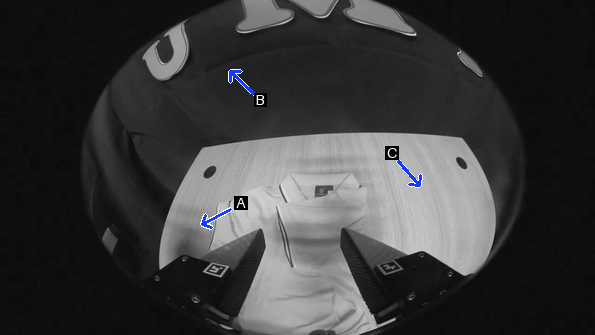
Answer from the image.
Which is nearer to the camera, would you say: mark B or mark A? Mark B
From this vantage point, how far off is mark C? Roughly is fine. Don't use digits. Two hundred seventy-six millimetres
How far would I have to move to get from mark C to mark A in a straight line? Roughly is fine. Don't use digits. Five hundred eighty-six millimetres
